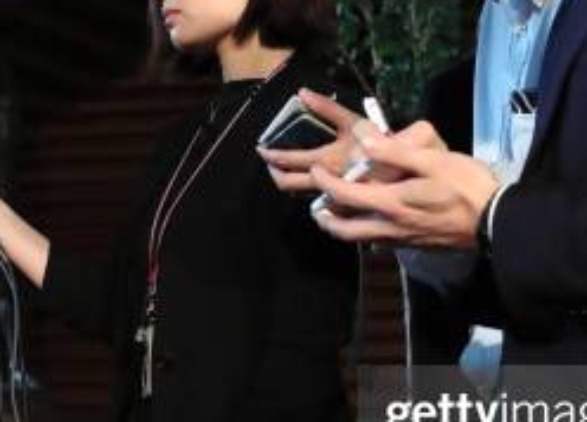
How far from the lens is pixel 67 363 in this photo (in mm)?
10359

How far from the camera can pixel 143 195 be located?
8.33 ft

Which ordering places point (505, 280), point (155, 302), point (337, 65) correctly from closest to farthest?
point (505, 280)
point (155, 302)
point (337, 65)

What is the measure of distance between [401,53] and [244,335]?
4213 millimetres

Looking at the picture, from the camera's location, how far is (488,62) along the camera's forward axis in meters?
2.18

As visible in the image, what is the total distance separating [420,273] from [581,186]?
29 centimetres

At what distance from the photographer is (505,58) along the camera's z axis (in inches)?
83.9

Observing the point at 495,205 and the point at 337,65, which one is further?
the point at 337,65

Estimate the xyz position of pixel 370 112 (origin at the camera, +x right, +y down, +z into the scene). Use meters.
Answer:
(0.07, -0.09, 1.60)

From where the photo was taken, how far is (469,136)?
2301 mm

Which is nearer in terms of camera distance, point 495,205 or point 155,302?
point 495,205

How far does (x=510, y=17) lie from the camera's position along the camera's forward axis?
215 centimetres

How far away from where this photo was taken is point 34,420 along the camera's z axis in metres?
6.75

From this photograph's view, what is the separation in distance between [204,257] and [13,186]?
8.11 metres

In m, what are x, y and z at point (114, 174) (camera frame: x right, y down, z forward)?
(-1.04, -0.21, 10.35)

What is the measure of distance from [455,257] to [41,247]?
1.17 meters

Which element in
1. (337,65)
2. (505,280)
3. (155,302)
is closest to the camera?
(505,280)

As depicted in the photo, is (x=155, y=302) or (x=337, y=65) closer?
(x=155, y=302)

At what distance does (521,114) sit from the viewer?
1.81 m

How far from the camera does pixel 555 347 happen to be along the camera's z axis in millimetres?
1402

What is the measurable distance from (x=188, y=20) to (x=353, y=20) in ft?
13.3

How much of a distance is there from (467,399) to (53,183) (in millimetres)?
8756

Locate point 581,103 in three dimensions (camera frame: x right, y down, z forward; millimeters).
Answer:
(220, -82, 1384)
